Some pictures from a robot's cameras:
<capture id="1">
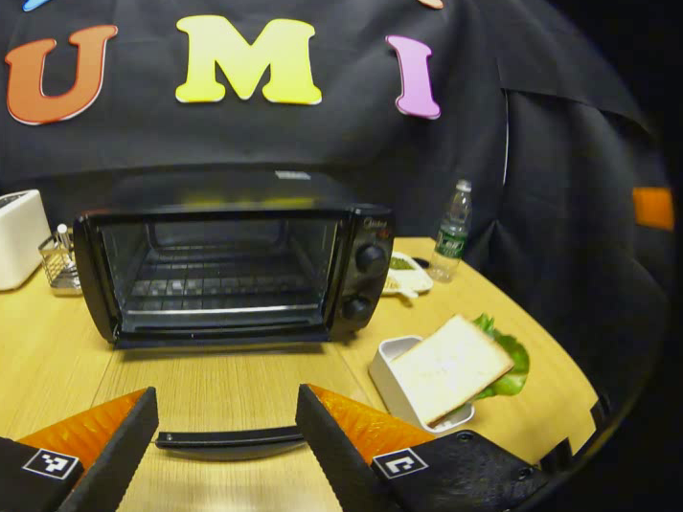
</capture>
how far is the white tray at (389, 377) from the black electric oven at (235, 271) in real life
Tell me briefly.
Just about 0.252 m.
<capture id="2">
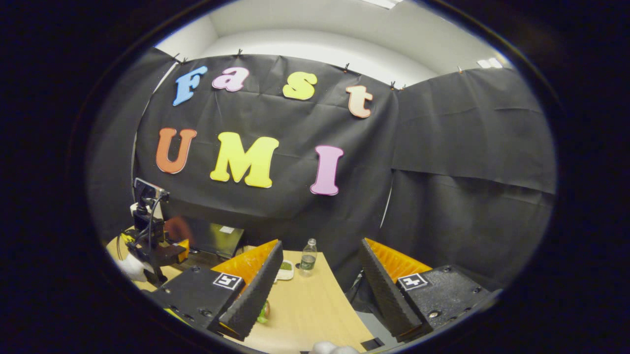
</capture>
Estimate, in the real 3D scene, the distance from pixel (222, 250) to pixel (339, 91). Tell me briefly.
About 1.143 m, straight-line.
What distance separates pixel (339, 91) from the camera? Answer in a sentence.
That's 0.897 m.
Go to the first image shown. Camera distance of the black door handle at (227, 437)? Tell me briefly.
Close to 0.193 m.
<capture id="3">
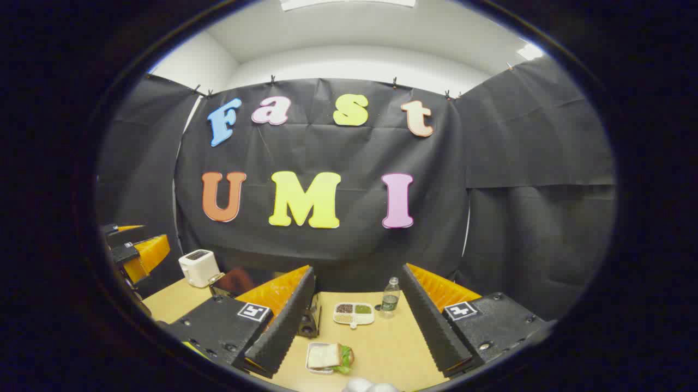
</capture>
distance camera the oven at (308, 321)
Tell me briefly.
Maybe 0.367 m.
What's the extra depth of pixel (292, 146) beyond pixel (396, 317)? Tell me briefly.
0.341 m, approximately.
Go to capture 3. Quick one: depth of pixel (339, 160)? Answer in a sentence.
That's 0.881 m.
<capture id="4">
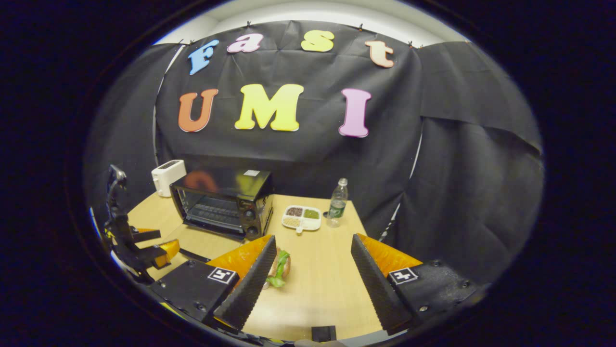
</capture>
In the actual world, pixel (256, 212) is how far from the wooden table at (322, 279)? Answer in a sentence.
They're about 0.285 m apart.
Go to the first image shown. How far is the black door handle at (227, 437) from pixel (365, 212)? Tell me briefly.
Best guess: 0.258 m.
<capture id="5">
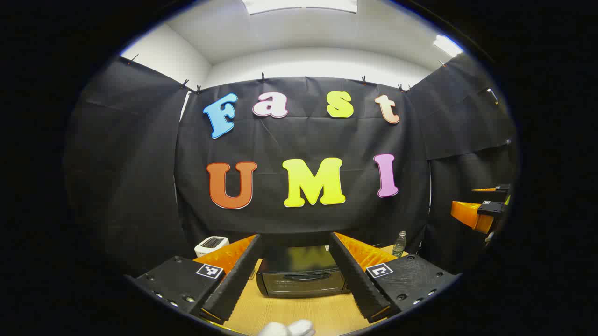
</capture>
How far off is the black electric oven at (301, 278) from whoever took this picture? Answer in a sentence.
It's roughly 0.305 m from the lens.
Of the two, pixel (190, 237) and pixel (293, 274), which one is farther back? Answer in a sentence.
Pixel (190, 237) is more distant.
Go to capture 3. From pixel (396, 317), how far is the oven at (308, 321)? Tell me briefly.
roughly 0.353 m
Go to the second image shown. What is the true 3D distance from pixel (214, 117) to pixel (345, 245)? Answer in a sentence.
That's roughly 1.186 m.
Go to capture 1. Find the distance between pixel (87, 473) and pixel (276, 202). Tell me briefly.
Estimated: 0.271 m.
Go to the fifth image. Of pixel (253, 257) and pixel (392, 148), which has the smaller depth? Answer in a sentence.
The closer one is pixel (253, 257).
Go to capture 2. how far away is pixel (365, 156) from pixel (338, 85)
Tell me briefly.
Roughly 0.592 m in a straight line.
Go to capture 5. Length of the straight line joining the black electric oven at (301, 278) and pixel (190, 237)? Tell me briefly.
0.777 m or so.
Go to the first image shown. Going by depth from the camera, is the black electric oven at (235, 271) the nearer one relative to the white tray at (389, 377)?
No.
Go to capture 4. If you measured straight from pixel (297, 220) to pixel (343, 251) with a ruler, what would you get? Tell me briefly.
~0.223 m
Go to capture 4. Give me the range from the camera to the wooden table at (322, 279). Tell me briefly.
0.335 m.
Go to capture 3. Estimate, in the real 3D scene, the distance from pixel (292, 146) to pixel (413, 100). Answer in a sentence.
My estimate is 0.825 m.
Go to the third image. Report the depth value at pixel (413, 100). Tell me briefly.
0.923 m or so.
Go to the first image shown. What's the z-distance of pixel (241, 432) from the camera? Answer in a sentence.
The camera is 0.205 m from pixel (241, 432).
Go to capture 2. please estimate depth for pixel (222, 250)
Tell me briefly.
Maybe 0.384 m.
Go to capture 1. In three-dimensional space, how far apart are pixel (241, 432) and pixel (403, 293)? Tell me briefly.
About 0.334 m.
